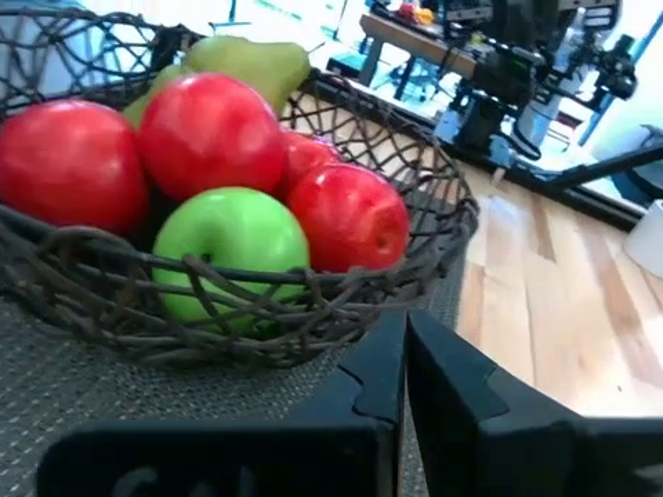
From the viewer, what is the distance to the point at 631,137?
3.53m

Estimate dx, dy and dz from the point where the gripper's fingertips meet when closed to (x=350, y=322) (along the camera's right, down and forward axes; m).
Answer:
(-0.009, 0.014, 0.096)

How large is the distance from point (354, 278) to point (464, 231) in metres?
0.08

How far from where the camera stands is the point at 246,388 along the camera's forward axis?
9.75 inches

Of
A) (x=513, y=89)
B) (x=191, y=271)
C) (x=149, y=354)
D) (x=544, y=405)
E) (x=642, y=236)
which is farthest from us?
(x=513, y=89)

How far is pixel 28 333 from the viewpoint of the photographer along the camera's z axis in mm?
237

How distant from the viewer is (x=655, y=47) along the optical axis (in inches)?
127.45

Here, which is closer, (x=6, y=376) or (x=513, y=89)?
(x=6, y=376)

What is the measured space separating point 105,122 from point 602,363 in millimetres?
409

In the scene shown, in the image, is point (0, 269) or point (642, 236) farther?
point (642, 236)

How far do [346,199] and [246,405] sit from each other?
129 millimetres

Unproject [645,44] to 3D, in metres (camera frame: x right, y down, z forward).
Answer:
(2.412, -1.567, 3.257)

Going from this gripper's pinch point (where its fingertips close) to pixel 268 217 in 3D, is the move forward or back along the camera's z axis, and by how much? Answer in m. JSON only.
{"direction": "forward", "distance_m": 0.127}

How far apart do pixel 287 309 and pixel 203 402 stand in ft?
0.32

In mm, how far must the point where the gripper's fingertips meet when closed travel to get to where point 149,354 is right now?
135

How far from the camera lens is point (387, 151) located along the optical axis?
614 millimetres

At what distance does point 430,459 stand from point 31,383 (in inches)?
8.25

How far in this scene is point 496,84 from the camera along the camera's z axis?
2.051 feet

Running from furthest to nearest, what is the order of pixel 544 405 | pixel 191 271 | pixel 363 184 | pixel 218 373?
pixel 363 184
pixel 218 373
pixel 191 271
pixel 544 405

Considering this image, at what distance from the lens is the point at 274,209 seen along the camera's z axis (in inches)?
9.52

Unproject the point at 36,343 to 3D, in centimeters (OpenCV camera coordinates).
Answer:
(-14.9, 4.8, 23.4)

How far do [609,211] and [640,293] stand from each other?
19.6 cm

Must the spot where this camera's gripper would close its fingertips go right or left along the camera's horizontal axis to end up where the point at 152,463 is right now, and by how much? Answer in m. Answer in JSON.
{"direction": "left", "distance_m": 0.032}

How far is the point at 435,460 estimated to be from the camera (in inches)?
3.09

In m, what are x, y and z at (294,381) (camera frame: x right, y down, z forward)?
(-0.021, 0.077, 0.259)

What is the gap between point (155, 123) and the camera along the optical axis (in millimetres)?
248

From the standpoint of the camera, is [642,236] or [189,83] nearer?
[189,83]
